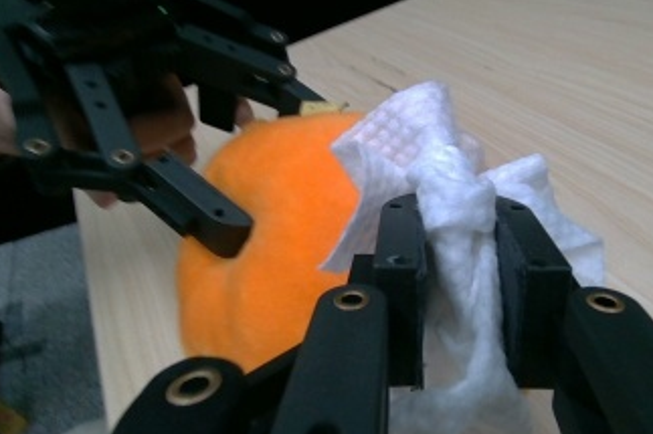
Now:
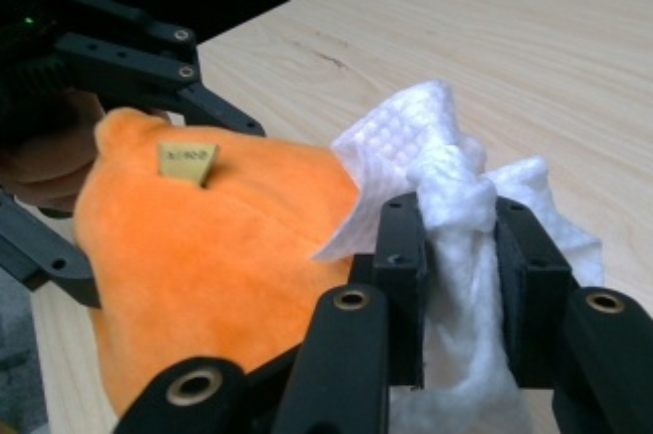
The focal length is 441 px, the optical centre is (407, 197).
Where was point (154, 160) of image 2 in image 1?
moved
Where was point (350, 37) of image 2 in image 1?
[407, 66]
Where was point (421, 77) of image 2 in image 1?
[480, 113]
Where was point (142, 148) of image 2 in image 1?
moved
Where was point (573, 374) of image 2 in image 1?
on the gripper
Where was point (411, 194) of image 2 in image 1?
moved
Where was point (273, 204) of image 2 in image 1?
hidden
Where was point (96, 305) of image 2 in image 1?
moved
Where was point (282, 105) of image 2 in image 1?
hidden
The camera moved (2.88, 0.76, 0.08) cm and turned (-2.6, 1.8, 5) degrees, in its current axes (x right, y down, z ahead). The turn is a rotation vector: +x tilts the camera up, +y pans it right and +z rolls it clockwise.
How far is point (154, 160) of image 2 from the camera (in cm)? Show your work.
In image 1: it moved, so can't triangulate
Depth by eye ~ 13.0 cm
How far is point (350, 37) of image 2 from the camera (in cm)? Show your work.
In image 1: (407, 66)
Lens distortion: small
Corrected for the turn = (407, 66) rotated by (2.6, -1.8, -5) degrees = (381, 45)
Parallax in x = 381 - 350 = 31 px
Pixels from centre = 381 - 407 = -26 px
Depth = (focal length * move right - pixels from centre * move ahead) / parallax = (441 * 2.88 - (-26) * 0.08) / 31 = (1270.08 - (-2.08)) / 31 = 1272.16 / 31 = 41.0 cm
